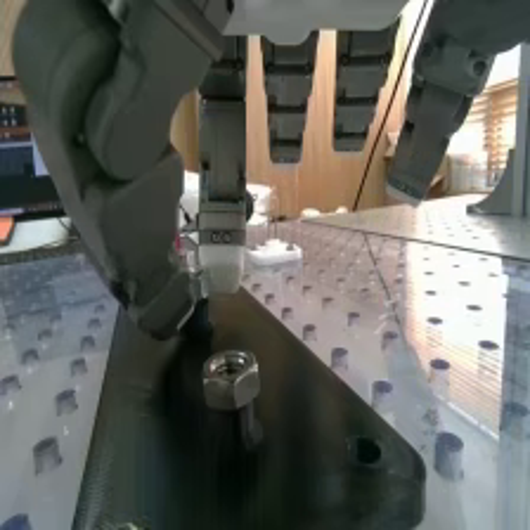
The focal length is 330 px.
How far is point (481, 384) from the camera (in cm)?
10.0
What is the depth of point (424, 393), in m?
0.10
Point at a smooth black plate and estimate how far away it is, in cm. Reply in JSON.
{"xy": [159, 460], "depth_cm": 7.3}
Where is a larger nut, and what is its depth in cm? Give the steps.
Pixel: (230, 379)
Edge pixels: (231, 351), (231, 408)
Size in pixels = 408 - 351 = 57 px
Actual size ≈ 1.3 cm
Depth = focal length · actual size / size in pixels = 330 · 1.3 / 57 = 7.5 cm
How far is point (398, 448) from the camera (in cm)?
7.0
